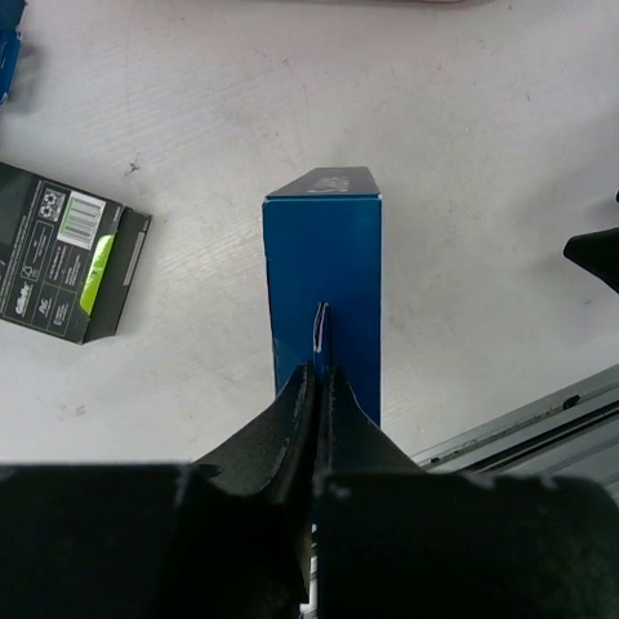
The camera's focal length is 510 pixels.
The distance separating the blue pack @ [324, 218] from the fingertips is 4.6 cm.
